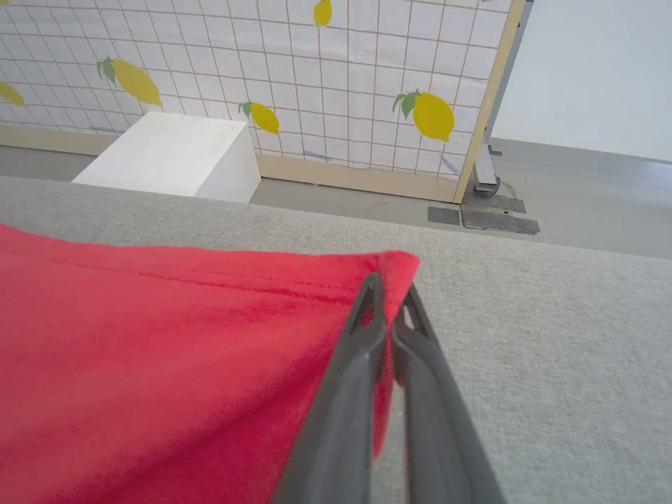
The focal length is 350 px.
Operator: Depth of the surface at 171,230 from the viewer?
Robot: 23.7cm.
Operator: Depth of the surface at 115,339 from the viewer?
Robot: 17.0cm.
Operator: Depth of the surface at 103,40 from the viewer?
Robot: 67.0cm.
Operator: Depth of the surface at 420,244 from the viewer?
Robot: 22.9cm.
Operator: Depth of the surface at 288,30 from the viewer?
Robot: 58.7cm.
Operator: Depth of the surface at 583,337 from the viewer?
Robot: 17.2cm.
